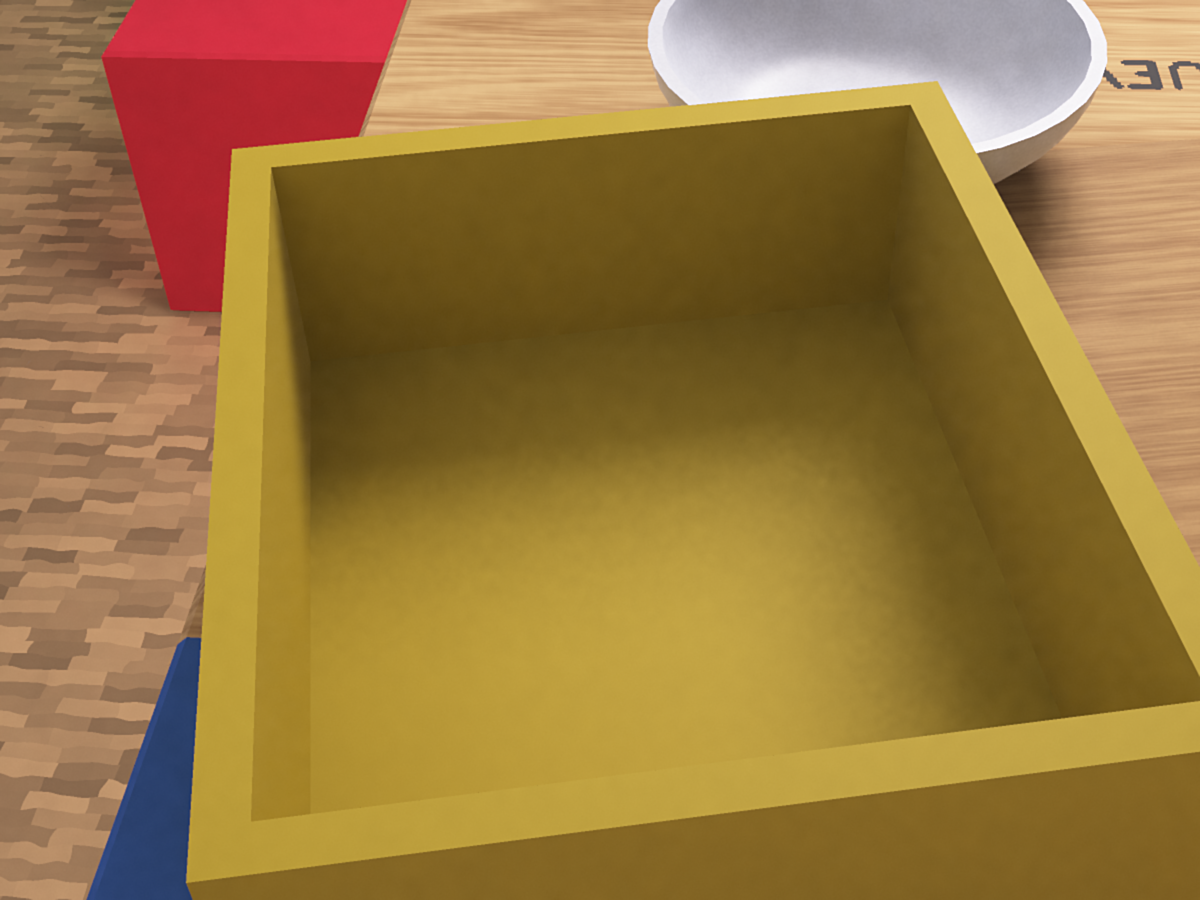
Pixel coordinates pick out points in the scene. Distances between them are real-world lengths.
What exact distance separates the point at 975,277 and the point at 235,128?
1329 mm

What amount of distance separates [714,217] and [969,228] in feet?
0.173

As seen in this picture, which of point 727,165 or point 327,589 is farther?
point 727,165

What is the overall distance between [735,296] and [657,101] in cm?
8.5

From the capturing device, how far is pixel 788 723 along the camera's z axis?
24.0 centimetres

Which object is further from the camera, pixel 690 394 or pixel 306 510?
pixel 690 394

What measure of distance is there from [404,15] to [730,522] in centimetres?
19.6

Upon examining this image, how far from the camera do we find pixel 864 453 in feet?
0.924

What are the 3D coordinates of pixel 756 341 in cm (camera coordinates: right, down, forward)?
(3.0, -2.0, 30.4)

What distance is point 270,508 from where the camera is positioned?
0.739 ft

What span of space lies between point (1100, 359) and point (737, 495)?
0.079m

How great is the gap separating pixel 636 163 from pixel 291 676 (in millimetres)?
111

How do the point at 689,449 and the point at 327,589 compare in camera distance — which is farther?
the point at 689,449

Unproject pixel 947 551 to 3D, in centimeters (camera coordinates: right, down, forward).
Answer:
(5.7, 1.7, 26.4)

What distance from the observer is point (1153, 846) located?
19.6 centimetres

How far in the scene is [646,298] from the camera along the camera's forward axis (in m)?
0.304

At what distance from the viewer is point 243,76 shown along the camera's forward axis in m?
1.456

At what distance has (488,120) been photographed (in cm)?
36.9

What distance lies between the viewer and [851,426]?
0.287 meters

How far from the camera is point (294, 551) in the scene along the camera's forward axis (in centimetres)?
24.7

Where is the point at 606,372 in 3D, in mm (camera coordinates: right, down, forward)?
(1, -14, 299)
